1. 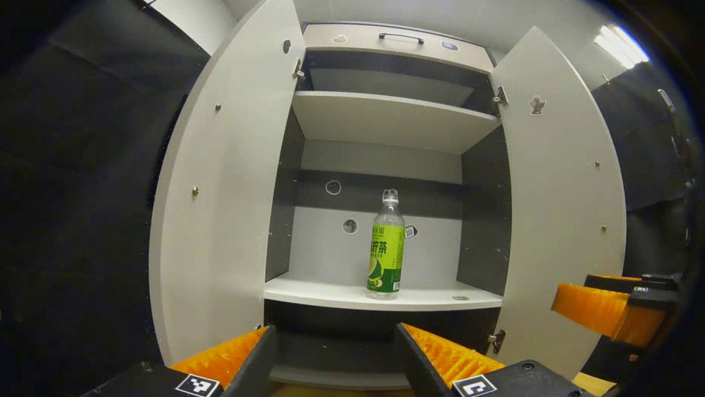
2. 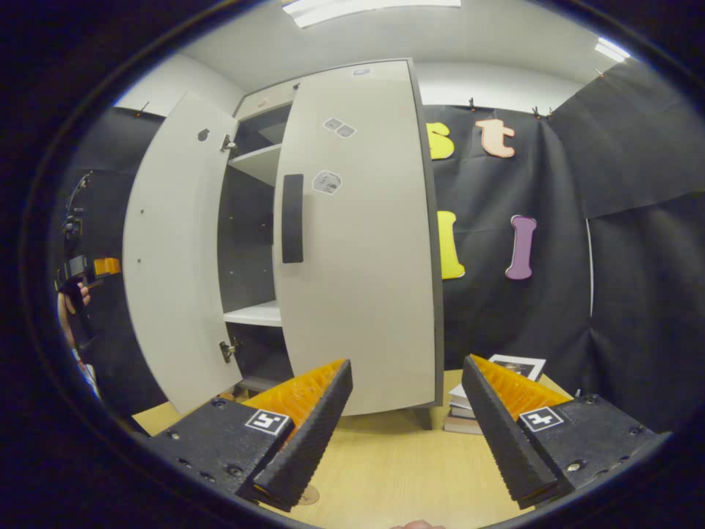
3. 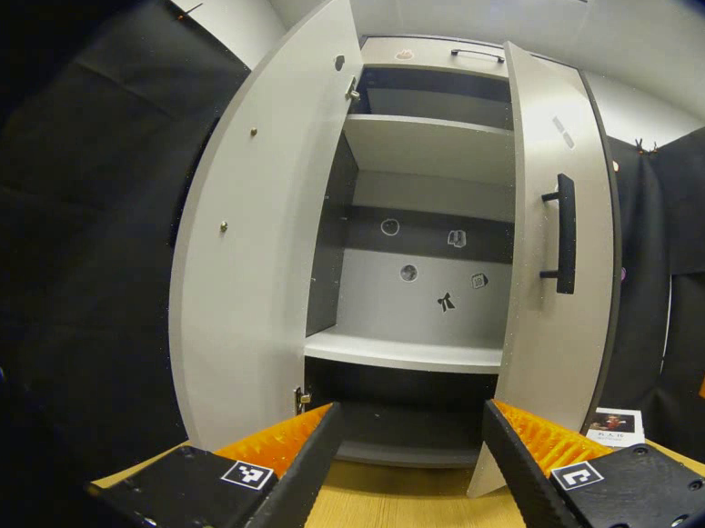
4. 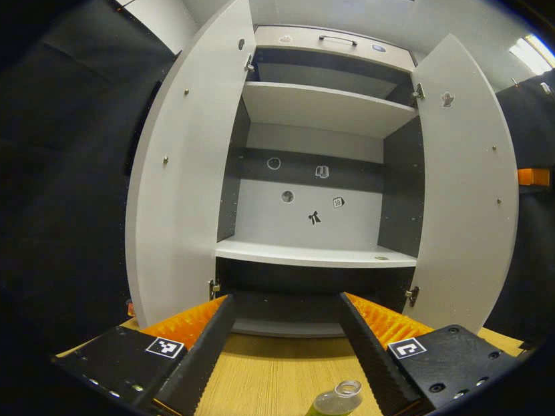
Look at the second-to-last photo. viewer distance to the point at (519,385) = 27.3 cm
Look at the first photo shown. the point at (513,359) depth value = 26.4 cm
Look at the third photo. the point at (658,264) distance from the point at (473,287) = 82.7 cm
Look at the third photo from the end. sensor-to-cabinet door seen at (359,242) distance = 35.7 cm
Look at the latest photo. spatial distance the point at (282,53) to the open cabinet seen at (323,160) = 40.2 cm
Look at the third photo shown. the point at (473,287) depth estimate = 60.6 cm
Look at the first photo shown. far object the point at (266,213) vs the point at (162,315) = The point at (266,213)
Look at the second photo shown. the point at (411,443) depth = 36.6 cm
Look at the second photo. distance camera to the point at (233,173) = 55.7 cm
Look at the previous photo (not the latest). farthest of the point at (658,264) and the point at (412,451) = The point at (658,264)
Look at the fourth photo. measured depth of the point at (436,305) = 29.3 cm
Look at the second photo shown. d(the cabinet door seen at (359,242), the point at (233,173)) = 47.4 cm
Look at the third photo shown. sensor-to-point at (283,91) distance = 23.7 cm
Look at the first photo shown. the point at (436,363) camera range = 8.7 cm
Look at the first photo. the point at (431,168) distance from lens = 67.0 cm
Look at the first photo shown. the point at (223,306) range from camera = 21.1 cm
